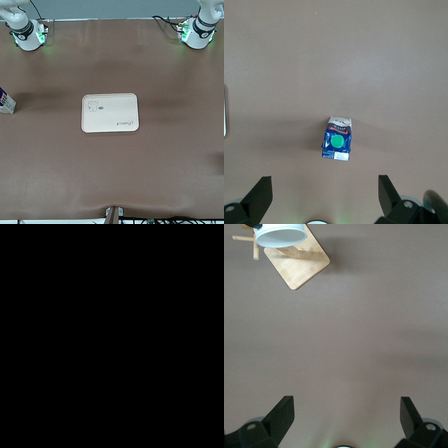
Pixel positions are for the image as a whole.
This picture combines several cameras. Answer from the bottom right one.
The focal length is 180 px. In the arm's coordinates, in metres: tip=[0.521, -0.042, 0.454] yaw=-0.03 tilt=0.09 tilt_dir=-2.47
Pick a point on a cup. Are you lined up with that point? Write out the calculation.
Cup: at (280, 234)
Going straight down, the gripper lands at: (364, 336)
Error right in the picture ≈ -0.141 m
Error up in the picture ≈ 0.228 m
Picture right, in the arm's axes = (cos(yaw), sin(yaw)) = (cos(-0.03), sin(-0.03)) = (1.000, -0.030)
Picture up, in the arm's axes = (-sin(yaw), cos(yaw)) = (0.030, 1.000)
Move = error right × picture right + error up × picture up = -0.141 × (1.000, -0.030) + 0.228 × (0.030, 1.000) = (-0.134, 0.232) m
New position = tip + move = (0.521, -0.042) + (-0.134, 0.232) = (0.387, 0.190) m
Length of the move = √((-0.134)² + 0.232²) = 0.268 m
Lined up (within 0.02 m)? 0.268 ≥ 0.02, so no
